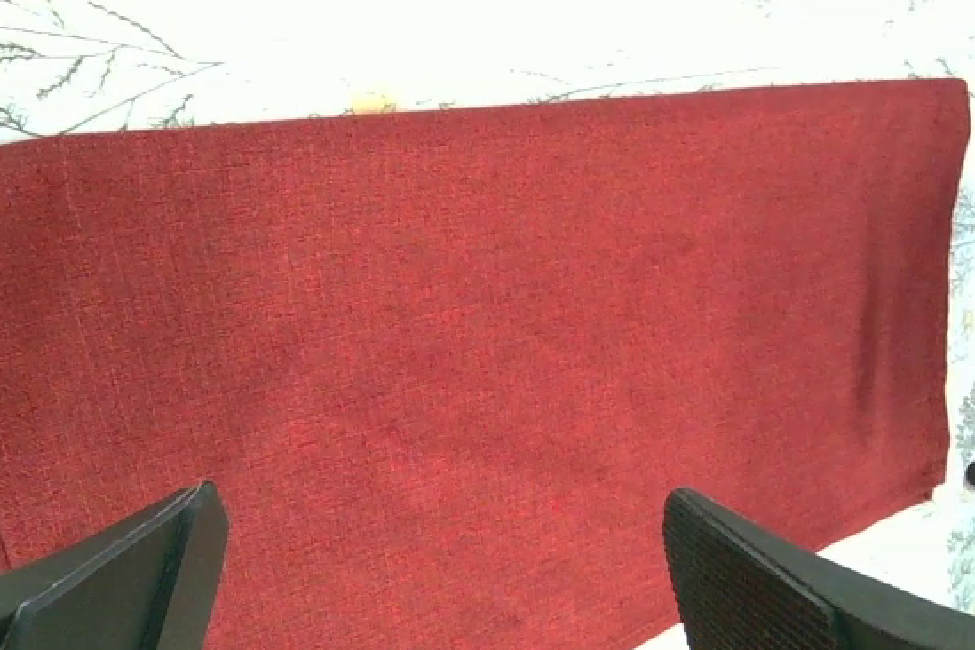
Find the left/right offset of the dark red cloth @ <469, 322> relative to the tips of the gripper. Give it in centimetres.
right 1.0
What is the depth gap between the gripper fingertips and the dark red cloth @ <469, 322>, along the approach direction only? Give it in centimetres. Number only.
12.8
